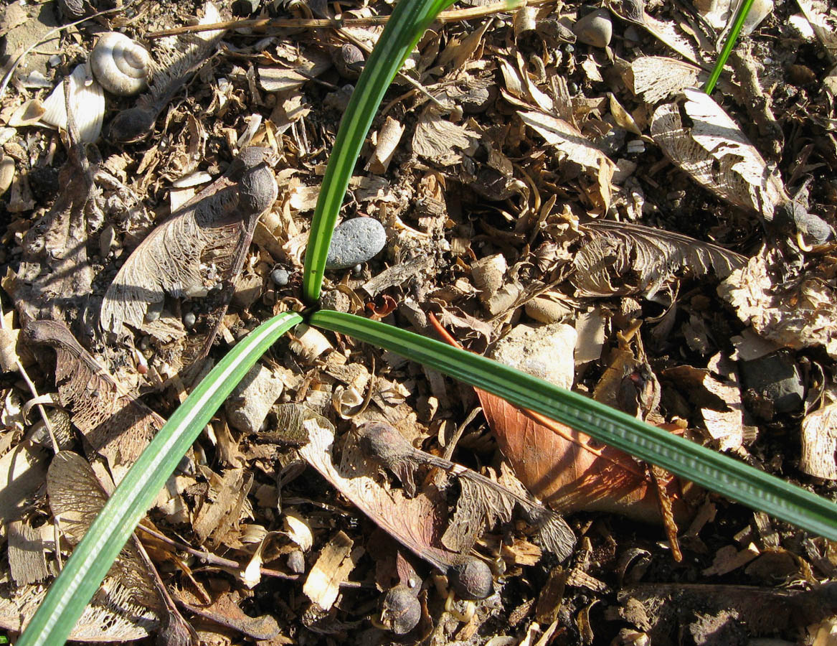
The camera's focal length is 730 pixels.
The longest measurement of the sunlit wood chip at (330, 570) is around 1.0 centimetres.
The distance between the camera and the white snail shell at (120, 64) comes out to 11.5 centimetres.
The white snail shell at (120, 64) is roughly 1.1 centimetres across.
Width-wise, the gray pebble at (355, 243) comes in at 0.7 centimetres.
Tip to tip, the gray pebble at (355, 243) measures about 1.0 centimetres.
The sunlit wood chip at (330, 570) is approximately 0.5 centimetres in width.
